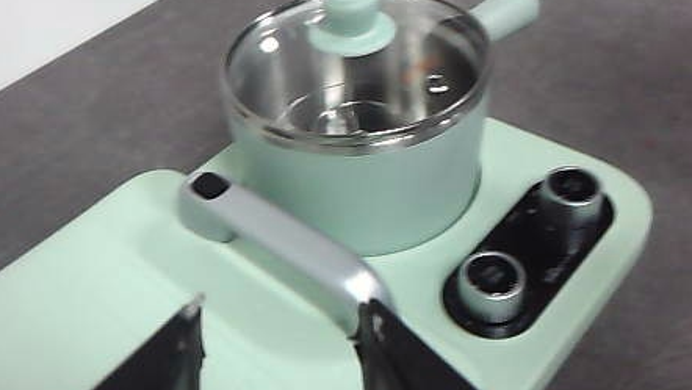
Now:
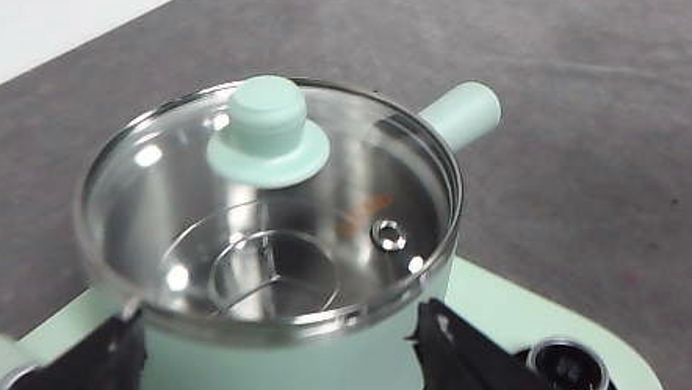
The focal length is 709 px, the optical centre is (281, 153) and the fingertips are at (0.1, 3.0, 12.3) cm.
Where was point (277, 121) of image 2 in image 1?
[358, 9]
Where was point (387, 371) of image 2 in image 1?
[435, 179]
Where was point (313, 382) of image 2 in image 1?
[385, 180]
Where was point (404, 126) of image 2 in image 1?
[451, 14]
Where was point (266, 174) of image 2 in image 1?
[350, 47]
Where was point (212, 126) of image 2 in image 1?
[311, 22]
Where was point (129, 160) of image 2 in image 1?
[256, 46]
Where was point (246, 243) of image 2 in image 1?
[337, 113]
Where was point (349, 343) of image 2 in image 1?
[408, 152]
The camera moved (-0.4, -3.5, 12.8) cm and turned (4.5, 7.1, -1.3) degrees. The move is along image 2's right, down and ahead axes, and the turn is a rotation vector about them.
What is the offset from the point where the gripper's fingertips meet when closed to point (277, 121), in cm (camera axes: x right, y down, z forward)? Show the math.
Same point in image 1: (358, 9)
Lens distortion: small
With the camera's turn undone = (358, 9) rotated by (-4.5, -7.1, 1.3) degrees = (272, 68)
Parallax in y = 68 - 121 = -53 px
Pixels from centre = 68 - 153 = -85 px
Depth = (focal length * move down - pixels from centre * move ahead) / parallax = (709 * (-3.5) - (-85) * 12.8) / (-53) = (-2481.5 - (-1088)) / (-53) = -1393.5 / (-53) = 26.3 cm
Right of the camera = (x - centre x) * depth / focal length = (277 - 281) * 26.3 / 709 = -0.1 cm
Down from the camera = (y - centre y) * depth / focal length = (121 - 153) * 26.3 / 709 = -1.2 cm
Offset = (right, down, depth) - fingertips = (-0.1, -1.2, 26.3) - (0.1, 3.0, 12.3) = (-0.2, -4.2, 14.0) cm
If I closed now, would that point be between the fingertips? no
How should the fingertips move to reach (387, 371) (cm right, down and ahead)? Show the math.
Same point in image 1: (435, 179)
Lens distortion: small
With the camera's turn undone = (435, 179) rotated by (-4.5, -7.1, 1.3) degrees = (344, 237)
Parallax in y = 237 - 371 = -134 px
Pixels from centre = 237 - 153 = 84 px
Depth = (focal length * move down - pixels from centre * move ahead) / parallax = (709 * (-3.5) - 84 * 12.8) / (-134) = (-2481.5 - 1075.2) / (-134) = -3556.7 / (-134) = 26.5 cm
Right of the camera = (x - centre x) * depth / focal length = (387 - 281) * 26.5 / 709 = 4.0 cm
Down from the camera = (y - centre y) * depth / focal length = (371 - 153) * 26.5 / 709 = 8.1 cm
Offset = (right, down, depth) - fingertips = (4.0, 8.1, 26.5) - (0.1, 3.0, 12.3) = (3.9, 5.1, 14.2) cm
If I closed now, would that point be between the fingertips? no
